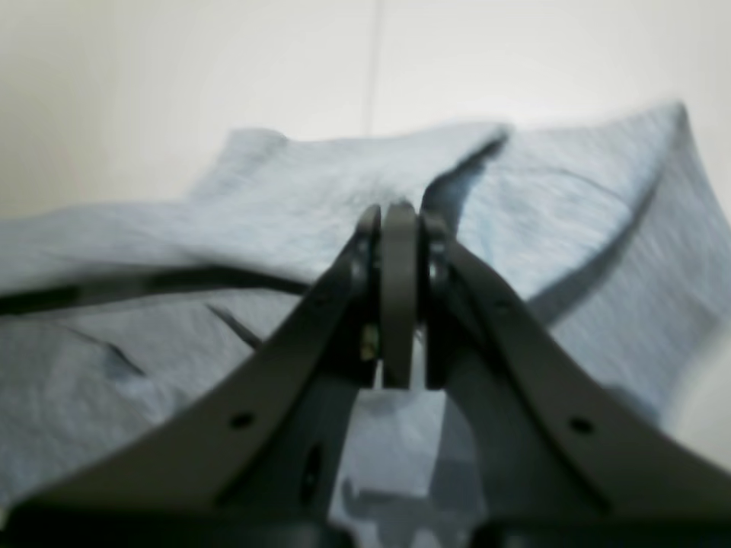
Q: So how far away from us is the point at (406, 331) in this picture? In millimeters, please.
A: Its depth is about 89 mm.
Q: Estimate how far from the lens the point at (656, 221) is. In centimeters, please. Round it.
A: I'd estimate 16 cm.
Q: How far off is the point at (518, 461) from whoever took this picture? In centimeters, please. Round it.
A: 6 cm, roughly.
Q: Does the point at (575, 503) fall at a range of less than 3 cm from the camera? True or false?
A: False.
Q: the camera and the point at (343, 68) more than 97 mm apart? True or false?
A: True.
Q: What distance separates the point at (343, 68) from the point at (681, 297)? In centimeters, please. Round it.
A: Close to 20 cm.
